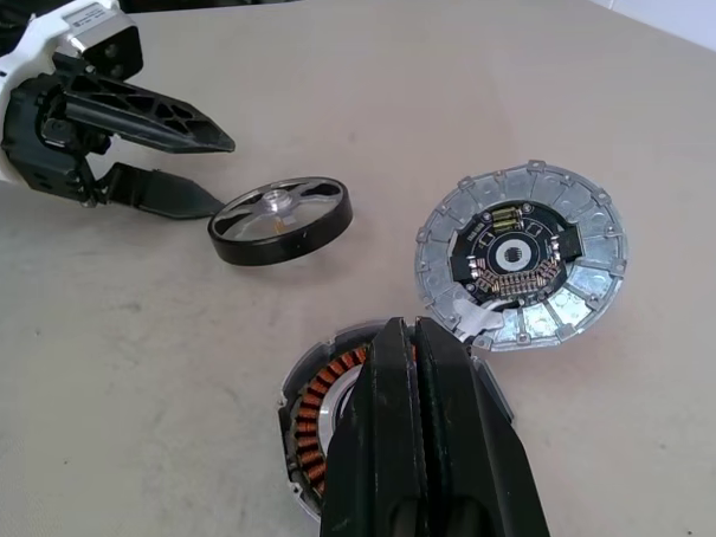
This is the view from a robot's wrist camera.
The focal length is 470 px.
The spot at (303, 399) appears at a camera distance of 187mm.
Of the spot at (394, 328) and the spot at (58, 127), the shallower in depth is the spot at (394, 328).
From the camera's viewpoint, the farther of the spot at (134, 318) and the spot at (405, 330) is the spot at (134, 318).
Between the spot at (303, 399) and the spot at (53, 53), the distance is 213mm.
Measured in 3D, the distance from the spot at (8, 278) to the spot at (134, 318) is 80mm.
The camera depth at the spot at (8, 278) is 251mm.
